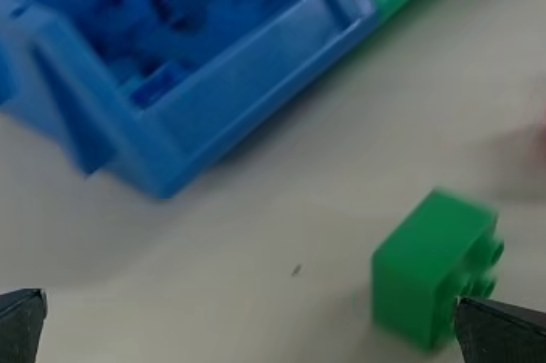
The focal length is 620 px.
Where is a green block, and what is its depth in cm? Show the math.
Location: (436, 269)
Edge pixels: (384, 328), (487, 208)
Size in the image = √((487 - 384)² + (328 - 208)²) = 158 px
Physical size ≈ 4.4 cm
Depth = focal length · physical size / size in the image = 620 · 4.4 / 158 = 17.3 cm
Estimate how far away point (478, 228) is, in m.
0.163
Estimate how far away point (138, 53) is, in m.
0.293
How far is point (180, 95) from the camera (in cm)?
20.9
